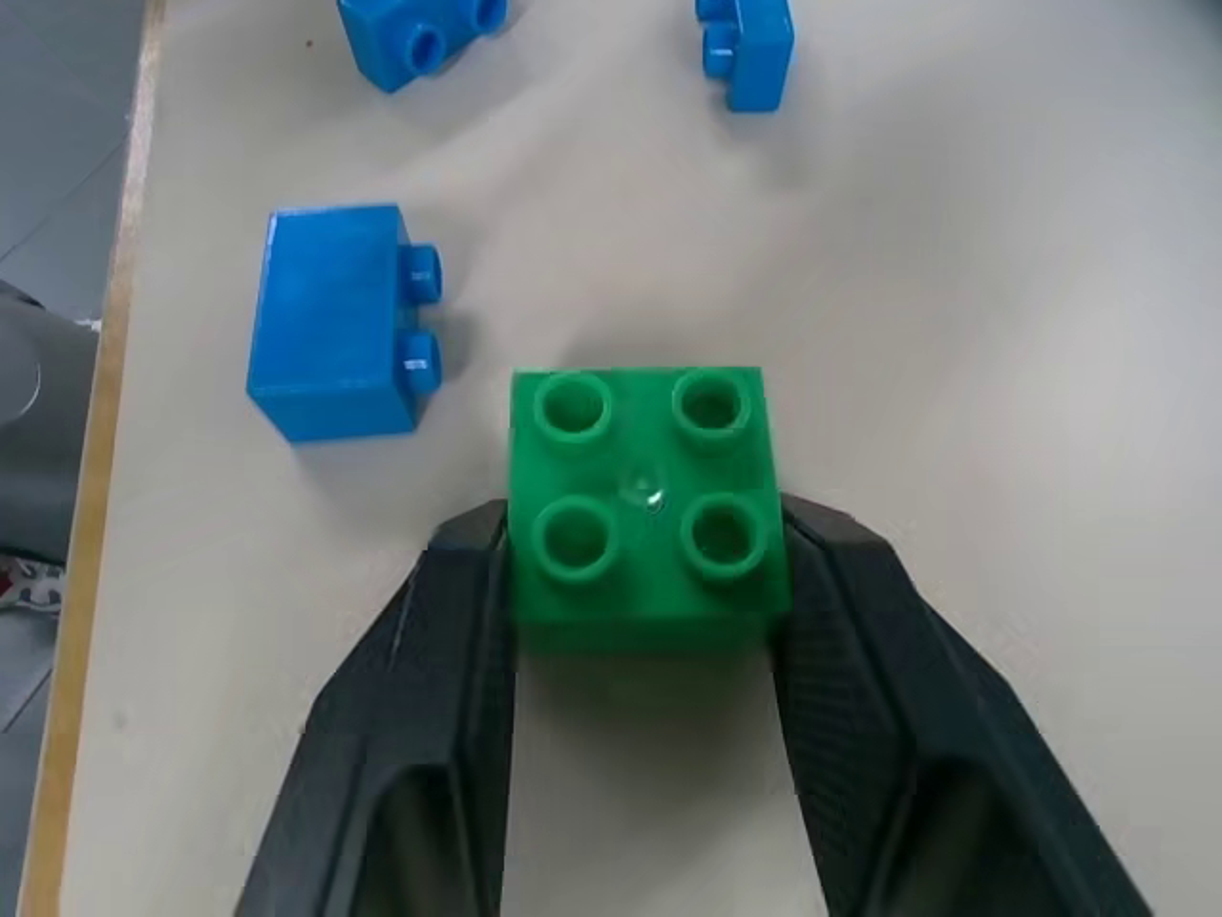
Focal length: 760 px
A vertical line starts at the photo's centre and slides sideways. To reach a side edge without ever crossing the blue block at column 346, row 323, which way should it slide, right or left? Answer in JSON. Answer: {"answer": "right"}
On the horizontal interval spanning the centers of the four-stud green block at column 644, row 495 and the blue block at column 346, row 323, which end, right or left, is the four-stud green block at column 644, row 495 at? Answer in JSON. Answer: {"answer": "right"}
If the picture were mirrored top-to-bottom, would the four-stud green block at column 644, row 495 then sit nearer the top edge than the blue block at column 346, row 323? Answer in JSON. Answer: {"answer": "yes"}
